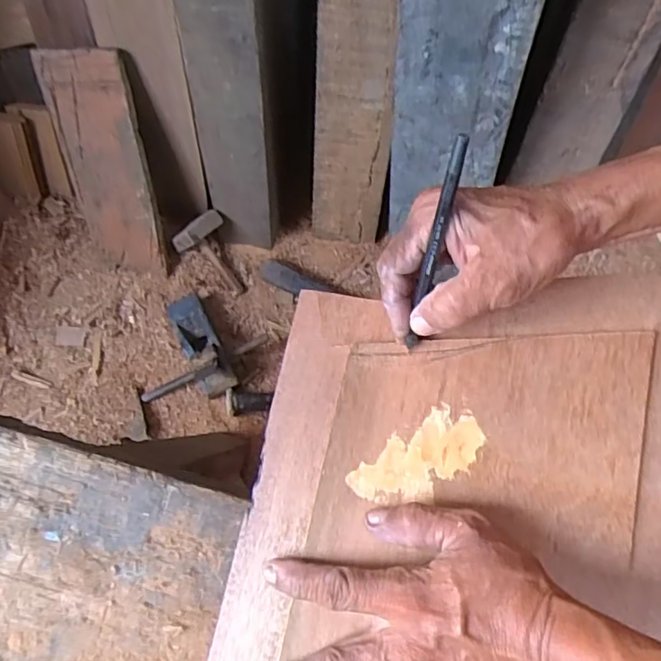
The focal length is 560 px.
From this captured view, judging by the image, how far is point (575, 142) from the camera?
31.74 inches

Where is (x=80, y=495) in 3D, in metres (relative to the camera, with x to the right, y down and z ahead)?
(-0.169, 0.112, 0.378)

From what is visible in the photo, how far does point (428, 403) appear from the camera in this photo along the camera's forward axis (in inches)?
14.30

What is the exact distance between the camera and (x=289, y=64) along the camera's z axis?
918mm

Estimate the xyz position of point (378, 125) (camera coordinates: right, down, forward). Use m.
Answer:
(0.070, -0.299, 0.811)

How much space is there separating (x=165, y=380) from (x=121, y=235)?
256mm

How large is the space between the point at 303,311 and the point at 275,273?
24.03 inches

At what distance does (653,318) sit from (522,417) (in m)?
0.115

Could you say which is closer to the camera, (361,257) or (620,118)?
(620,118)

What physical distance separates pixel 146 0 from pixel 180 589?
707mm

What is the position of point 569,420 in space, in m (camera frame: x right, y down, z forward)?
(0.154, 0.058, 0.360)

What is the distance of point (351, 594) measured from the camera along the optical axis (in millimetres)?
316

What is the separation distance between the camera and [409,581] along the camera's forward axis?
12.29 inches

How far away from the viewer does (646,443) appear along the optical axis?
1.168ft

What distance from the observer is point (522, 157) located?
0.852 metres

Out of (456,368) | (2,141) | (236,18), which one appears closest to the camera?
(456,368)

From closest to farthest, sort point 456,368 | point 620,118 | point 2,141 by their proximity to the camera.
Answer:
point 456,368
point 620,118
point 2,141

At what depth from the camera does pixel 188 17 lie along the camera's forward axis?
2.194ft

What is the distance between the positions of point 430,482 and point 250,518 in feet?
0.388

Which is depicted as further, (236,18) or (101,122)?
(101,122)

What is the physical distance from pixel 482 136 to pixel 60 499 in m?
0.611

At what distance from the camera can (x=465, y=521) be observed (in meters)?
0.321
